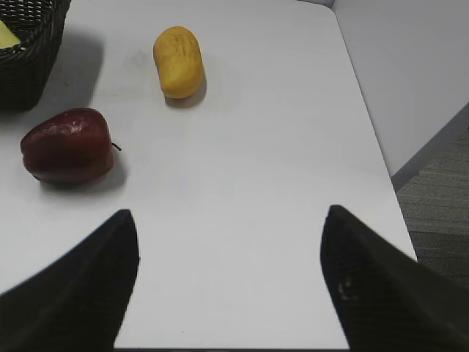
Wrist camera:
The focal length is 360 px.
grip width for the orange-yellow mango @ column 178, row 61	6.4 centimeters
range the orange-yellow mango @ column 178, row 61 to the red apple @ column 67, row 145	19.3 centimeters
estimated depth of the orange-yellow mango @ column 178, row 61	47.5 centimeters
